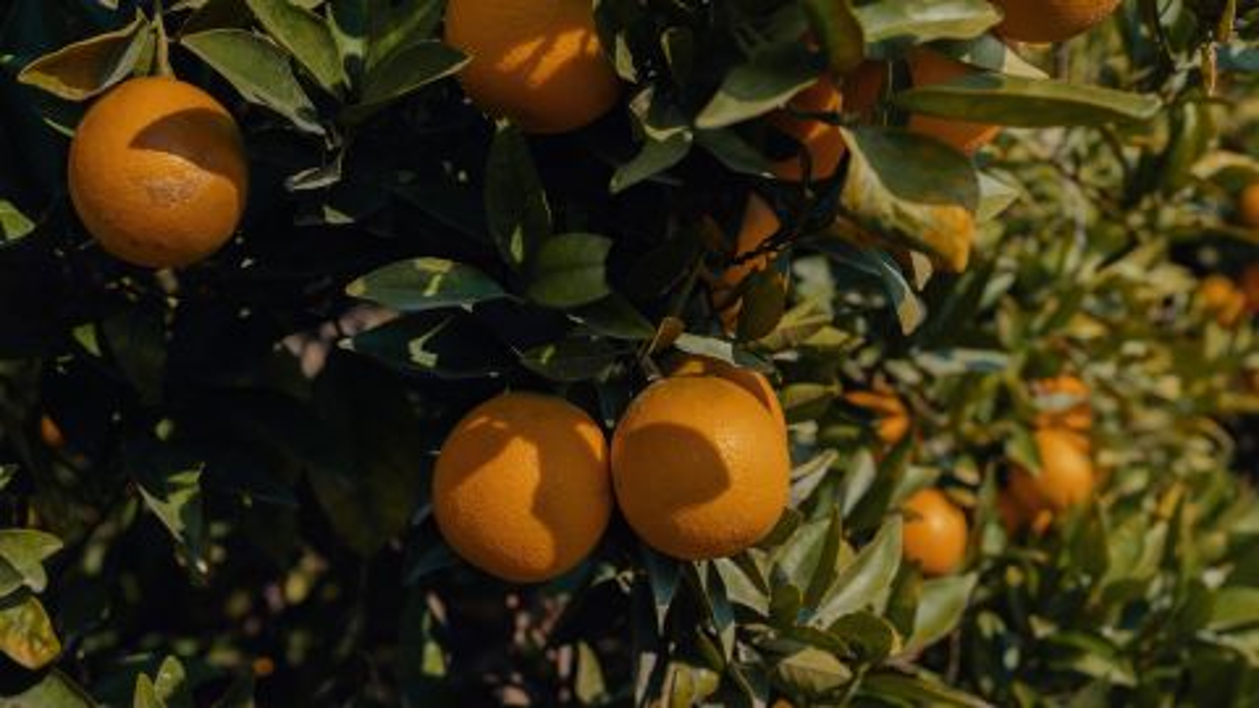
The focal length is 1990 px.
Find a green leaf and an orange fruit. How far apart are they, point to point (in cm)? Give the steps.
Green leaf: at (1026, 103), depth ≈ 75.3 cm
Orange fruit: at (158, 174), depth ≈ 82.1 cm
Difference in the image plane ≈ 34.4 cm
Depth difference = 82.1 - 75.3 = 6.8 cm
Distance = √(difference in the image plane² + depth difference²) = √(34.4² + 6.8²) = 35.1 cm
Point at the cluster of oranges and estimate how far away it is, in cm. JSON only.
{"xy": [646, 470], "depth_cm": 83.5}
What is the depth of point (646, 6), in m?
0.84
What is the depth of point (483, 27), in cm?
83.8
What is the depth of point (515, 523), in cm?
84.8
